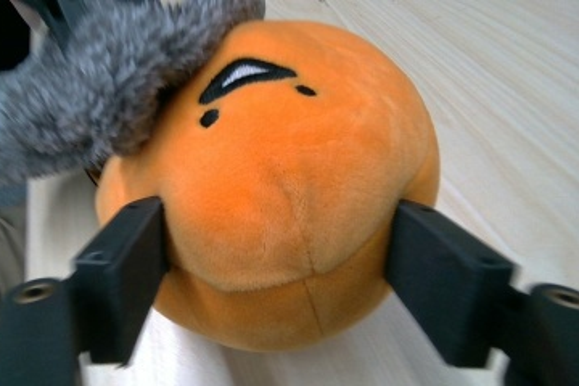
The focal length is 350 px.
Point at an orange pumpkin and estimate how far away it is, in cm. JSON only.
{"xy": [283, 158], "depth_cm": 8.1}
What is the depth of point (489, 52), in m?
0.26
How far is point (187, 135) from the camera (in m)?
0.09
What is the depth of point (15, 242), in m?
0.28
